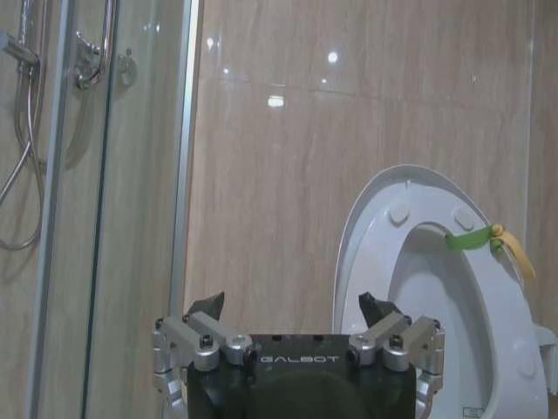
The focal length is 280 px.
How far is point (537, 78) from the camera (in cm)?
87.1
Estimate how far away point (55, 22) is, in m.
0.862
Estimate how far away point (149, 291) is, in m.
0.765
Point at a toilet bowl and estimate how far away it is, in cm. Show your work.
Location: (396, 257)
Edge pixels: (335, 291), (522, 291)
Apparent span = 522 - 335 = 187 px
Real span: about 35.4 cm
Depth = focal length * real span / apparent span = 280 * 35.4 / 187 = 53.0 cm
